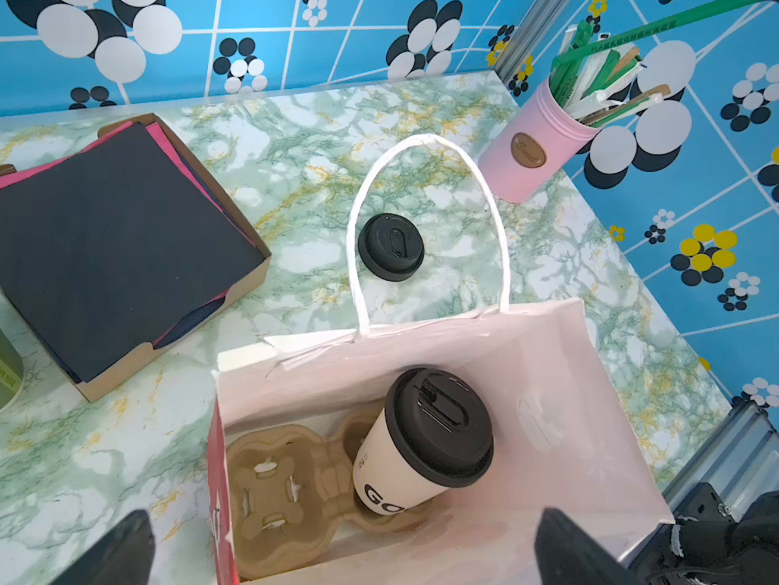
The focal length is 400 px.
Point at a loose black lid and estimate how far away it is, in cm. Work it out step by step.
Position in the image: (390, 248)
Endpoints: (371, 272), (410, 221)
Span in pixels = sqrt((410 - 371)**2 + (272 - 221)**2) = 64 px
Physical span ~ 8.0 cm
Distance from the camera = focal length * physical span / span in pixels = 400 * 8.0 / 64 = 50.0 cm
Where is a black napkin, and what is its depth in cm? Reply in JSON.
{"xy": [106, 248], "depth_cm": 37.8}
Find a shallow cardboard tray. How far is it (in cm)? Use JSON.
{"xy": [125, 369], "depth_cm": 36.4}
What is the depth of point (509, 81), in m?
0.777
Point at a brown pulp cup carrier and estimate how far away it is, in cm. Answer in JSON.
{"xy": [271, 501], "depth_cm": 33.2}
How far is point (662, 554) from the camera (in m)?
0.463
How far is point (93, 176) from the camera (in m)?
0.397
